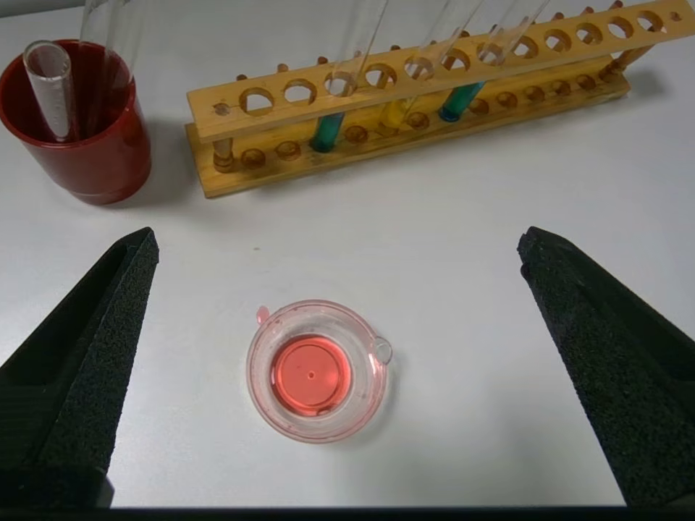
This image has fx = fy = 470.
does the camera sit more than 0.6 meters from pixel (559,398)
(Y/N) N
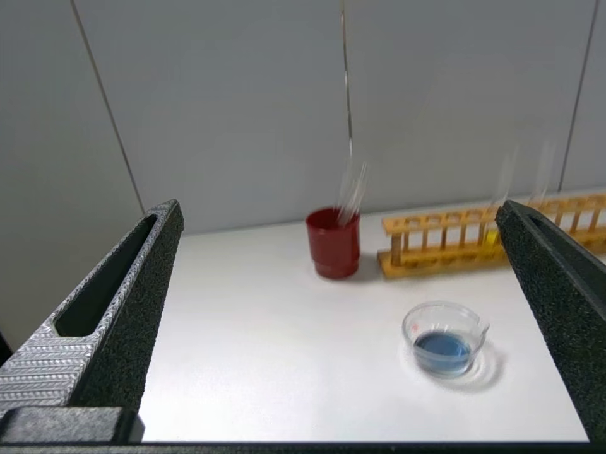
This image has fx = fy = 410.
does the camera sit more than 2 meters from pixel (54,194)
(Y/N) N
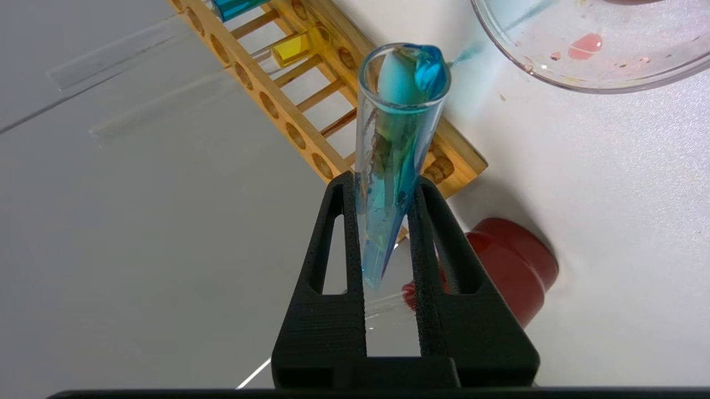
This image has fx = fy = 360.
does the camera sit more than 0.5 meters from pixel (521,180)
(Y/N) N
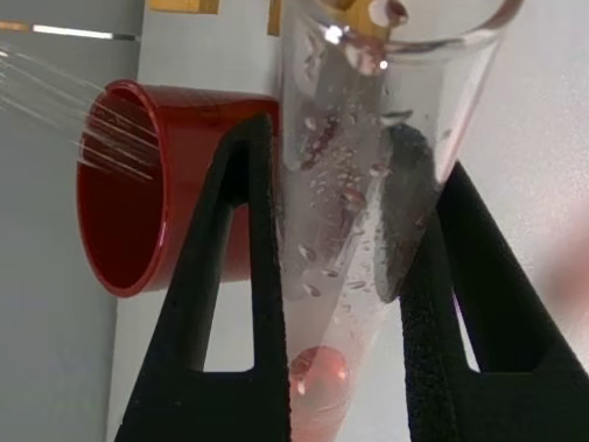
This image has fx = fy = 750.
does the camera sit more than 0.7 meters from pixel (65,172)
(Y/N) N
